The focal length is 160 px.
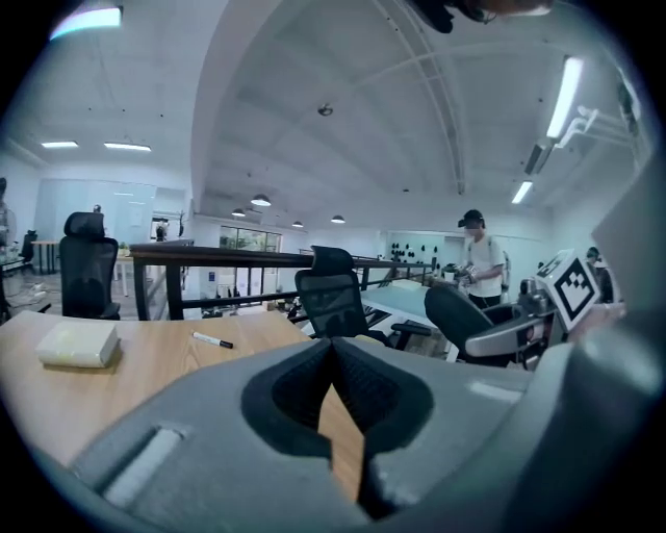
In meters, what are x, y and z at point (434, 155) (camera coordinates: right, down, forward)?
(2.232, -2.328, 2.637)

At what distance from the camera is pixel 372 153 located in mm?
3007

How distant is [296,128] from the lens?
2371 mm

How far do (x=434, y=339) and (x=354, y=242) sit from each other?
163.42 inches

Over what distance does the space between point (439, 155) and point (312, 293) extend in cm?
391.2

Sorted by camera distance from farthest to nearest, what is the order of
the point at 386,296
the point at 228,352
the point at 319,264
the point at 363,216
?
the point at 363,216 → the point at 386,296 → the point at 319,264 → the point at 228,352

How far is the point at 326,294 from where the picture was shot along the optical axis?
83.8 cm

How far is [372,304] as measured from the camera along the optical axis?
1090 millimetres

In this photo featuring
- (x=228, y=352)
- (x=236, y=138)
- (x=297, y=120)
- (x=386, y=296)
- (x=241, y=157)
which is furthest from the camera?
(x=241, y=157)

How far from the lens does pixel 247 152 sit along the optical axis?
2891 mm

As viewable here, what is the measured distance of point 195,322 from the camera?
1.431 ft

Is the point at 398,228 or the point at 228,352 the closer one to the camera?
the point at 228,352

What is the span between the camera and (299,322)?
949 mm

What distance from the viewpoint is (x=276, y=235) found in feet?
19.083

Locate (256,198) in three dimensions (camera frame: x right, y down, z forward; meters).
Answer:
(-1.749, -1.500, 3.288)

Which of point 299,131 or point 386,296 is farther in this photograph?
point 299,131

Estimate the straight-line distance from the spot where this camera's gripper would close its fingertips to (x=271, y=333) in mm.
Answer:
482

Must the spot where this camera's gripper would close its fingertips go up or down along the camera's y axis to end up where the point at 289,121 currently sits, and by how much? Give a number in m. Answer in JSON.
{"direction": "up", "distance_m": 2.589}

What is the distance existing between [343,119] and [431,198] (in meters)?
3.602

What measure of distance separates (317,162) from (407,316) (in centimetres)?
389.5

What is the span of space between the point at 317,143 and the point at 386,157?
5.155 ft

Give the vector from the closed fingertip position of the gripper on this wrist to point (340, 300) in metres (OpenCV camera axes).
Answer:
(0.046, 0.168, 0.789)

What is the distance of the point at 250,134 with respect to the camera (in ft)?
7.839

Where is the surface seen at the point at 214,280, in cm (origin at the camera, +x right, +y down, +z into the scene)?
(-412.8, 63.8, 476.4)

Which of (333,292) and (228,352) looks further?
(333,292)

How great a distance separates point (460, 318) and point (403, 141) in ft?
11.779

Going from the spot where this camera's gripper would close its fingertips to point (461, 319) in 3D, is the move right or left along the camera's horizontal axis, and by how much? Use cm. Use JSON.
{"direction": "right", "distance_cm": 16.1}
